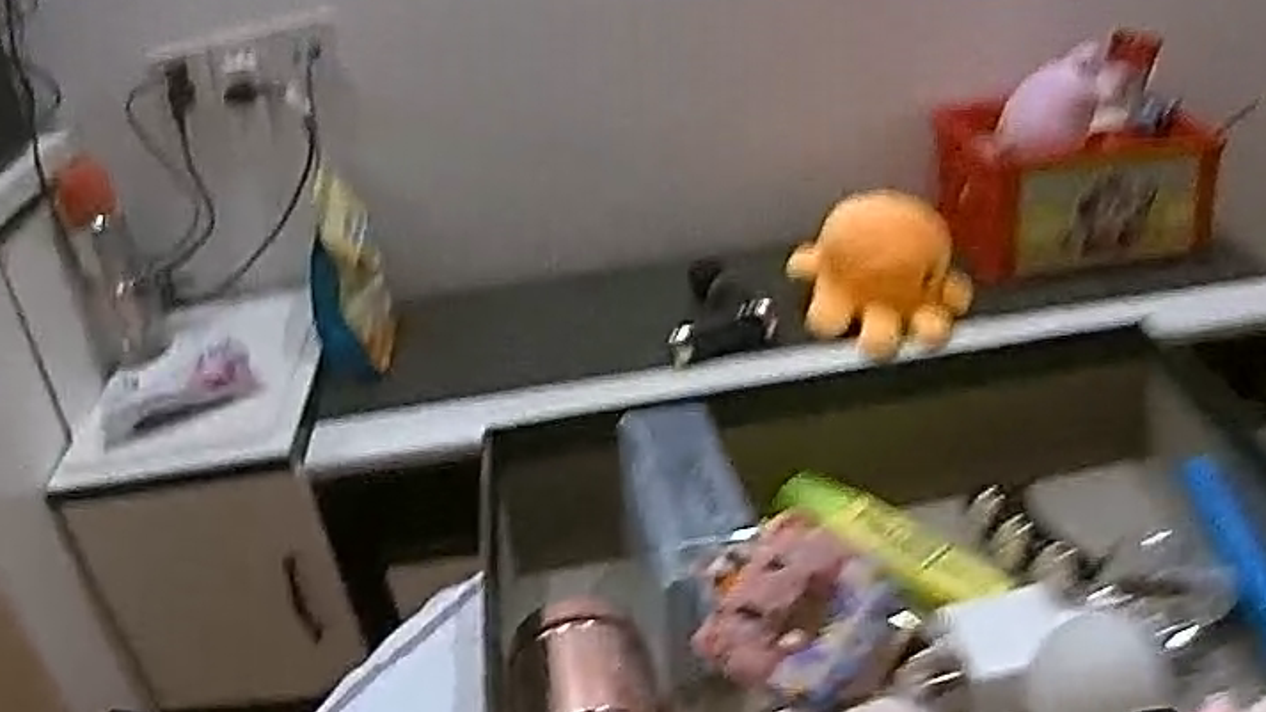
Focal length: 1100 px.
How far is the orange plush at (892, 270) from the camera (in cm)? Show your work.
Real size ≈ 16.4 cm
Edges: (809, 300), (950, 250)
Size in the image = √((950 - 809)² + (300 - 250)²) = 150 px
Distance = focal length × real size / size in the image = 1100 × 16.4 / 150 = 120.3 cm
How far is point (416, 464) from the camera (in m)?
1.107
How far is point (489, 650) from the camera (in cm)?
32.3
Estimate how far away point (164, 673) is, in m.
1.218
